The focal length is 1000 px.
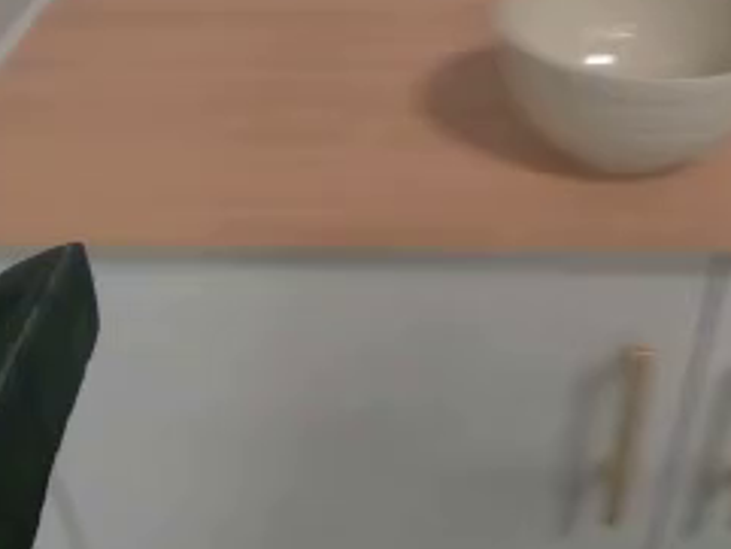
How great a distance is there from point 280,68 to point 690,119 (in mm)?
240

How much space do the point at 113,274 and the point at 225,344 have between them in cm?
6.3

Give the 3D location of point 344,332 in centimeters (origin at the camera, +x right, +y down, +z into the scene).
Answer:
(-1.0, 2.8, 47.2)

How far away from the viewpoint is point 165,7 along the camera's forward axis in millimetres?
660

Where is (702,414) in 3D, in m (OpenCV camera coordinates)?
(0.169, 0.070, 0.489)

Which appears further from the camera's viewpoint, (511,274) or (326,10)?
(326,10)

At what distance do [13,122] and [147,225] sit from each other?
0.128 m

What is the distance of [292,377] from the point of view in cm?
49.2

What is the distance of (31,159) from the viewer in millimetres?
493

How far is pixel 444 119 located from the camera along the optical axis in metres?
0.529

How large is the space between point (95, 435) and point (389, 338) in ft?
0.566

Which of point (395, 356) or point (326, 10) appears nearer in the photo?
point (395, 356)

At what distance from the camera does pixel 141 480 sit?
0.543 meters

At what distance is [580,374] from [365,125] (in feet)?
0.559

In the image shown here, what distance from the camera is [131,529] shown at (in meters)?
0.568

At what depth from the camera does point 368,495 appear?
1.766ft

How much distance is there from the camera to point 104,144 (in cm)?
50.5

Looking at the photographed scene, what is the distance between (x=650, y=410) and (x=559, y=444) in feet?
0.164

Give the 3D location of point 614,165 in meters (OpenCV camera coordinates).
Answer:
(0.118, -0.052, 0.471)

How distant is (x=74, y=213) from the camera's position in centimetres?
45.1
